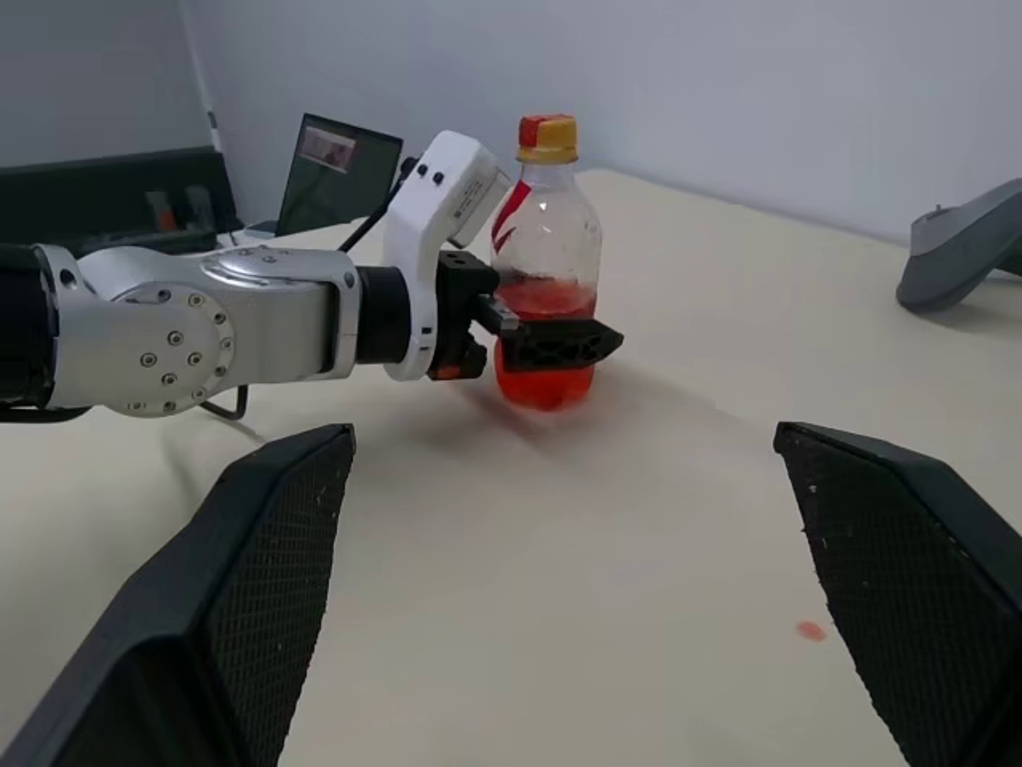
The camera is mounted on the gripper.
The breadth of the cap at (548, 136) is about 0.030 m.
